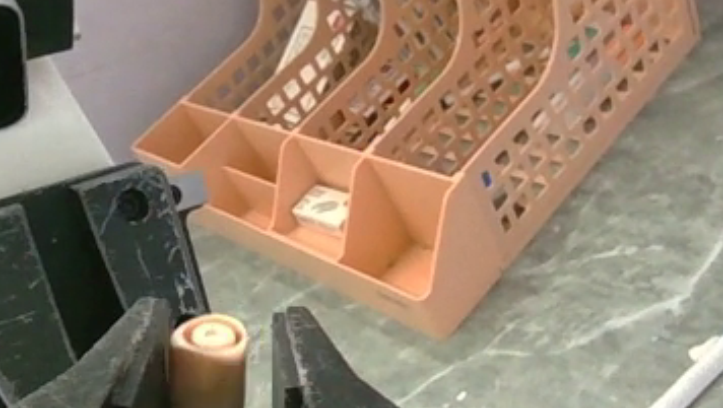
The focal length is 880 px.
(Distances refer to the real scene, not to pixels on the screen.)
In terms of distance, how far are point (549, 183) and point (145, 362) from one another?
52.8 cm

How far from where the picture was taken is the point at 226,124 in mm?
705

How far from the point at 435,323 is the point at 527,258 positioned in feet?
0.269

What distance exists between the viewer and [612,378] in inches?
20.20

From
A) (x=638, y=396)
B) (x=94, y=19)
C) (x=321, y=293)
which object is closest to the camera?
(x=638, y=396)

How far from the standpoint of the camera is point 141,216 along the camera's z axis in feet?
0.666

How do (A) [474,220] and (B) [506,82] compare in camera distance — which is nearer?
(A) [474,220]

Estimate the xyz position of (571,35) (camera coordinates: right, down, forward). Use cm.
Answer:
(13.5, -11.0, 59.7)

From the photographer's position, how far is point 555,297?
571 mm

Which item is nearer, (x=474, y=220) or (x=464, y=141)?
(x=474, y=220)

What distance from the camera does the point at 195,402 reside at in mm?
131

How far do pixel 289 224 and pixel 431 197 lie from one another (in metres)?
0.139

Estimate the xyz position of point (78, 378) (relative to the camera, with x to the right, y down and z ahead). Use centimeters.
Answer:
(-3.5, 2.1, 10.5)

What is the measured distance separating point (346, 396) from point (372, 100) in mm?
621

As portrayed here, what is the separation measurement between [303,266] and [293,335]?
1.794 feet

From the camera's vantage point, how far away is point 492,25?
663mm

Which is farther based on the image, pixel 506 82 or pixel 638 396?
pixel 506 82

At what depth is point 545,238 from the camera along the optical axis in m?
0.609

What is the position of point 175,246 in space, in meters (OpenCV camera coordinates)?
(-0.044, 0.010, 0.203)

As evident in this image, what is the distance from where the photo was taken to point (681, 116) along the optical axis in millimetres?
645

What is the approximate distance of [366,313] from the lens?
62.3 centimetres

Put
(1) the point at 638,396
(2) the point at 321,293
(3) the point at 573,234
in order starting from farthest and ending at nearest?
(2) the point at 321,293 > (3) the point at 573,234 > (1) the point at 638,396

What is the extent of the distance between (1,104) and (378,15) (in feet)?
1.899
